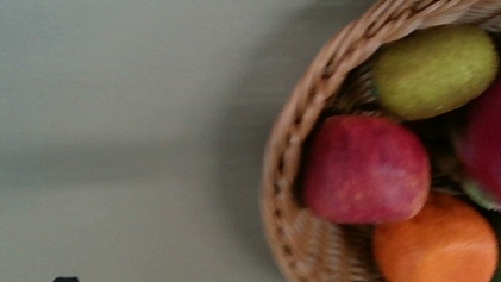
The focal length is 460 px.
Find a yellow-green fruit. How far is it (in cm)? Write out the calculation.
Pixel: (427, 74)
Opposite edges: (424, 30), (447, 111)
Size in the image = √((447 - 424)² + (111 - 30)²) = 84 px
Physical size ≈ 4.5 cm
Distance = focal length × physical size / size in the image = 460 × 4.5 / 84 = 24.6 cm
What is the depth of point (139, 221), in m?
0.338
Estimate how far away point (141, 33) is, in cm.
29.0
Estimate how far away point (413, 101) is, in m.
0.246
